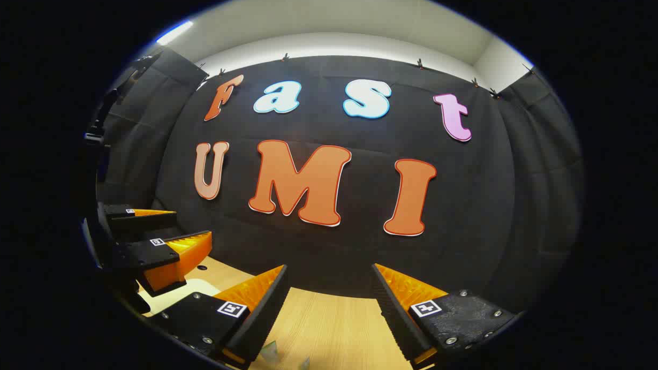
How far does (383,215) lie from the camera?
556 mm

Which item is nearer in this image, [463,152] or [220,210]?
[463,152]

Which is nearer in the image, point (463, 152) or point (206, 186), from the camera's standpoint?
point (463, 152)

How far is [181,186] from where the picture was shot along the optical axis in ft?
2.288

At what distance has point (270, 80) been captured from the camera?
67.0 centimetres

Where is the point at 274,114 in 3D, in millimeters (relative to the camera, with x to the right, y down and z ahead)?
(-229, -340, 644)

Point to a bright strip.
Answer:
(174, 32)

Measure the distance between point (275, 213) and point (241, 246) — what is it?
0.844 ft

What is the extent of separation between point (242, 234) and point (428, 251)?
74.8 cm

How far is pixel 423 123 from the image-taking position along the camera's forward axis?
55.5cm

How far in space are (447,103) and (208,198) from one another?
3.917 feet

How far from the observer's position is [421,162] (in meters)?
0.549

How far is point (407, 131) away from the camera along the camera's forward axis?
1.848 ft

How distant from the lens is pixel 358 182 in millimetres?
574

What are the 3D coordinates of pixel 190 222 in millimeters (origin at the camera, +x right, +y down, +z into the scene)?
(-749, 219, 679)

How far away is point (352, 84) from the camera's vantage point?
23.98 inches

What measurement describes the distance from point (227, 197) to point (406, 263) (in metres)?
0.786
